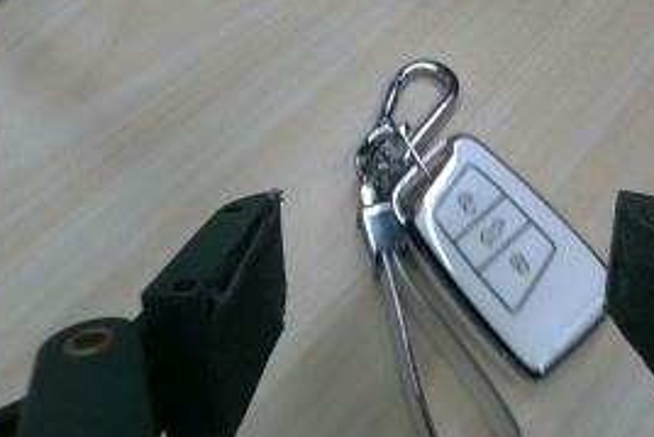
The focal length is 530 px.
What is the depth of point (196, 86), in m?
0.17
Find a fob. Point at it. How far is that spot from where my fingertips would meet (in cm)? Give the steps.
Where the fingertips would meet: pixel (450, 223), depth: about 11.4 cm
Fob: pixel (521, 269), depth: about 14.1 cm
Ahead = object depth - fingertip depth = 14.1 - 11.4 = 2.7 cm
Right of the fingertips: about 2.1 cm
Down from the fingertips: about 1.4 cm
Distance = sqrt(ahead^2 + right^2 + down^2) = sqrt(2.7^2 + 2.1^2 + 1.4^2) = 3.7 cm
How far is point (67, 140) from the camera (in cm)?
16.1
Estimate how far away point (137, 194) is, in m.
0.16
